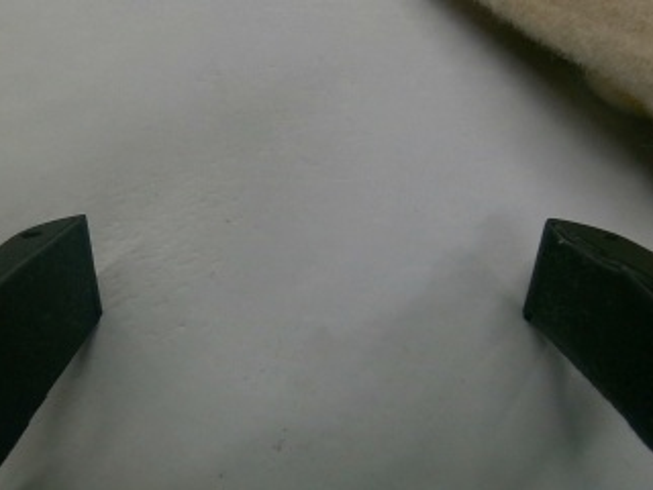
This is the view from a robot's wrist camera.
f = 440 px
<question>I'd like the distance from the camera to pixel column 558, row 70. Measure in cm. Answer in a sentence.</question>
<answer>I'd say 14.0 centimetres.</answer>
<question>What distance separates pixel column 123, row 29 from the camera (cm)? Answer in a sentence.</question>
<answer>Pixel column 123, row 29 sits about 12.8 centimetres away.</answer>
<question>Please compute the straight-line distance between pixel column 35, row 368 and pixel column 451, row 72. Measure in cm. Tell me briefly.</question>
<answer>12.9 centimetres or so.</answer>
